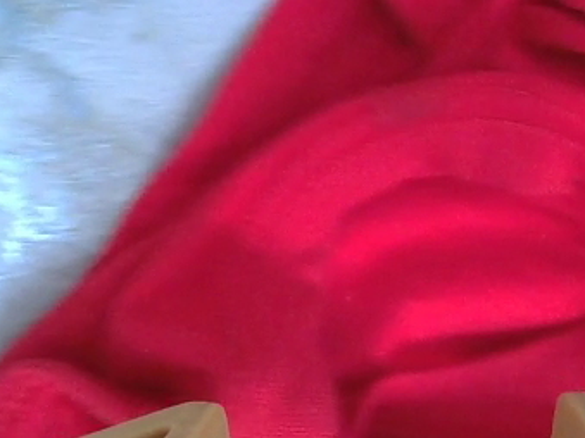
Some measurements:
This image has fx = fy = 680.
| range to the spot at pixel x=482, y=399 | 18.2 centimetres |
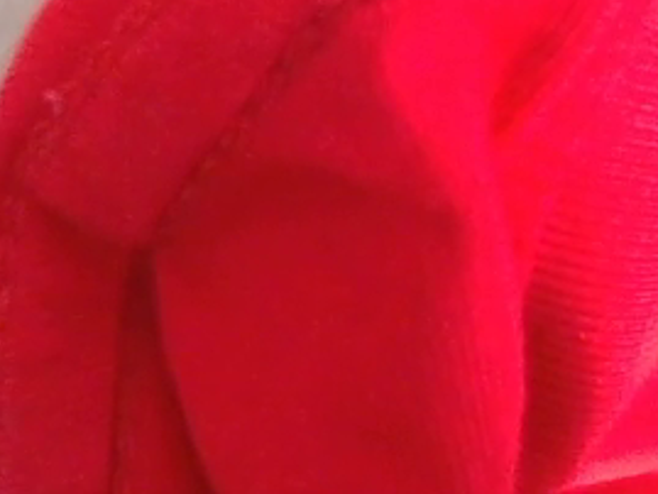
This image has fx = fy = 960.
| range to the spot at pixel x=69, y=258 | 6.4 centimetres |
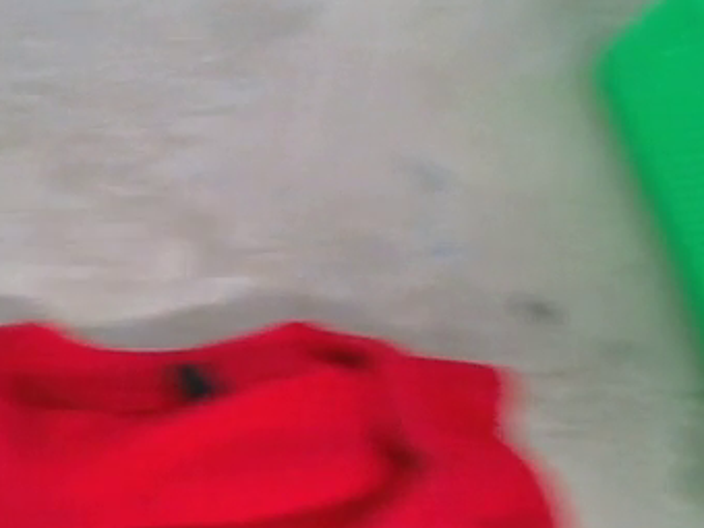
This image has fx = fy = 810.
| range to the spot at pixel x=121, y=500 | 22.6 centimetres |
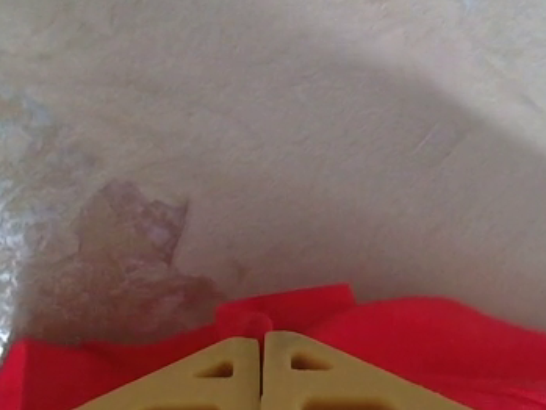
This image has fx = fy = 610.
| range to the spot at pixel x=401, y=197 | 17.0 centimetres |
